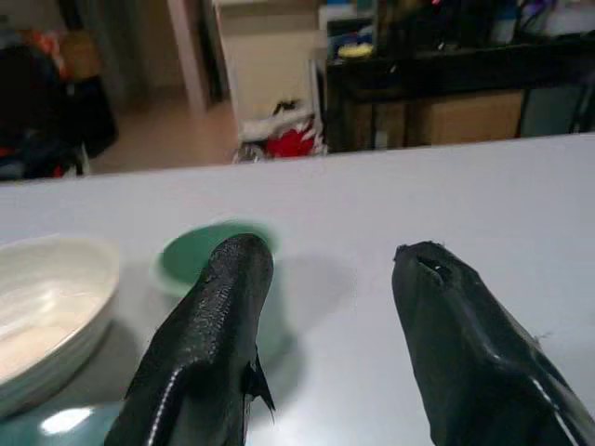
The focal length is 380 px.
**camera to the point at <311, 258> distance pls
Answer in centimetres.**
roughly 37.8 centimetres

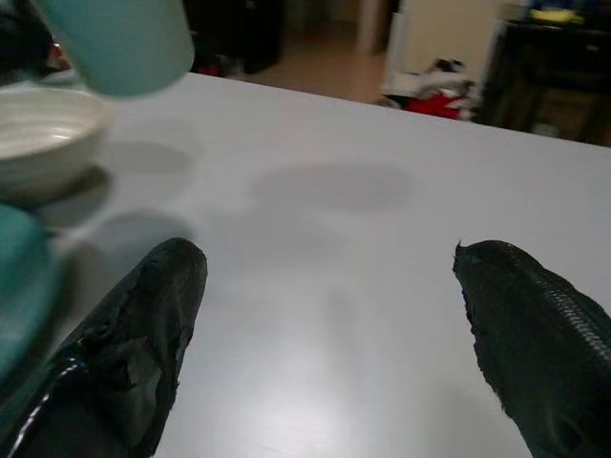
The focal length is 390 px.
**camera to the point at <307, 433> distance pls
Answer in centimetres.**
roughly 18.2 centimetres

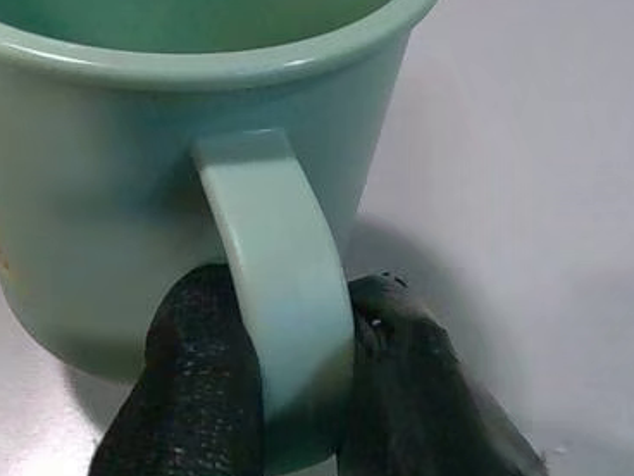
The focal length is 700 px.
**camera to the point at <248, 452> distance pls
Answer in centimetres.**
roughly 6.3 centimetres

